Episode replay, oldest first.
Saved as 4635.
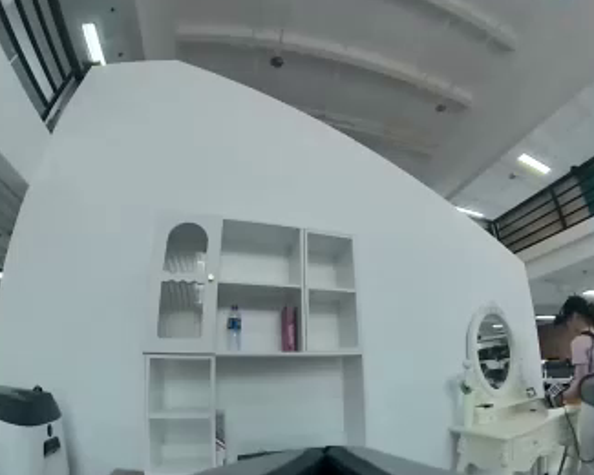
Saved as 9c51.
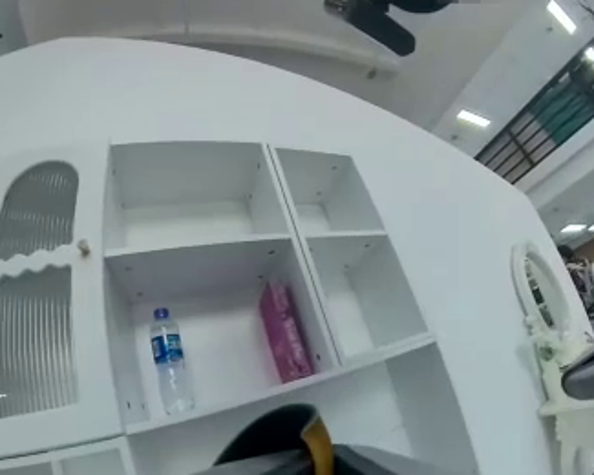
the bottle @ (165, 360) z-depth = 0.51 m
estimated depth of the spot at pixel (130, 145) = 0.66 m
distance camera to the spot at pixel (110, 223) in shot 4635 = 1.51 m
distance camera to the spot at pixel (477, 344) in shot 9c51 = 0.90 m
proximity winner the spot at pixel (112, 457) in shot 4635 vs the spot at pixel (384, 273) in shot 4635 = the spot at pixel (112, 457) in shot 4635
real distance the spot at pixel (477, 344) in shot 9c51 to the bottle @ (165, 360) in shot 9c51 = 1.09 m
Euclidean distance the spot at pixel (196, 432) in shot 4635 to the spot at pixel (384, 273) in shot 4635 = 1.44 m
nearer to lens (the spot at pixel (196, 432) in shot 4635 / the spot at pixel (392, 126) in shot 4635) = the spot at pixel (196, 432) in shot 4635
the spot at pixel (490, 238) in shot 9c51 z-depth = 1.34 m
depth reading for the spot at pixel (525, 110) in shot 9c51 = 3.67 m
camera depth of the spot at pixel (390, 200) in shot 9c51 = 1.19 m
